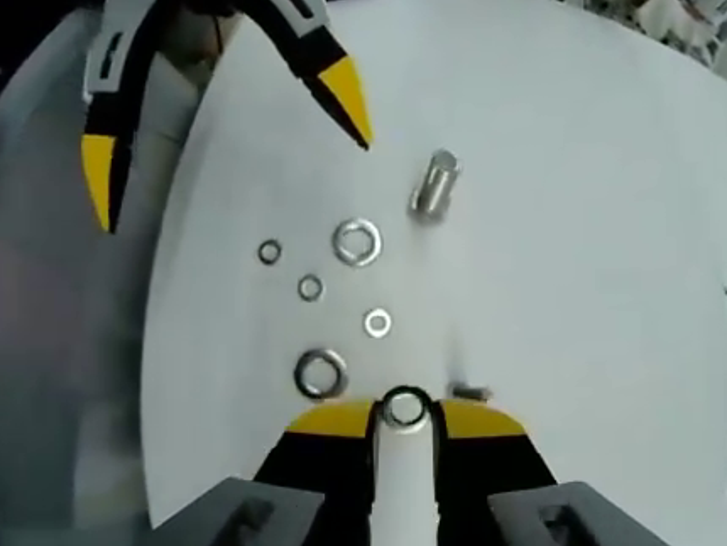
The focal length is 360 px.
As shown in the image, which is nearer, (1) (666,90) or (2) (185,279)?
(2) (185,279)

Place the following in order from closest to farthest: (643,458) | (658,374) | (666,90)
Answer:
(643,458), (658,374), (666,90)

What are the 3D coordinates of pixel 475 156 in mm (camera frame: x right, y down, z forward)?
(95, -99, 285)

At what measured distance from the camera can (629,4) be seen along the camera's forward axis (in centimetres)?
112.4

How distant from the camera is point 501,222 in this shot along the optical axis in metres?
0.268

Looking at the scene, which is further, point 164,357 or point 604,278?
point 604,278

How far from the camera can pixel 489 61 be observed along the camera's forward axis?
1.058 ft

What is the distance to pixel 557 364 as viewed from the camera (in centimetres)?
23.8

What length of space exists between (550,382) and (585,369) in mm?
35

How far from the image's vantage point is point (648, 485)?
0.204 meters

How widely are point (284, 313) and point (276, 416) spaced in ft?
0.236

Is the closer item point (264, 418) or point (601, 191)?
point (264, 418)

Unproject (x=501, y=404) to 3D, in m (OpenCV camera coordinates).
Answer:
(0.095, 0.095, 0.230)

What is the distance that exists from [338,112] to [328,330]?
0.141 m

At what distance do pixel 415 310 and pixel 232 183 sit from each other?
0.174m

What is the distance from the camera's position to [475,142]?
28.9 cm

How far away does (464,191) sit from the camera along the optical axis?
274 mm

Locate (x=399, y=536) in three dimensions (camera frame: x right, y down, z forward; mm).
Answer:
(21, 186, 202)

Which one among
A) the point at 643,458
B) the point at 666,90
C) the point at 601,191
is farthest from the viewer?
the point at 666,90

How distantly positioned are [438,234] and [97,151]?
230 millimetres

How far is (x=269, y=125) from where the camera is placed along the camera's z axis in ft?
0.943

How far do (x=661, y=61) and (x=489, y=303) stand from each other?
566 mm

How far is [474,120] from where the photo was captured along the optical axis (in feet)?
0.971
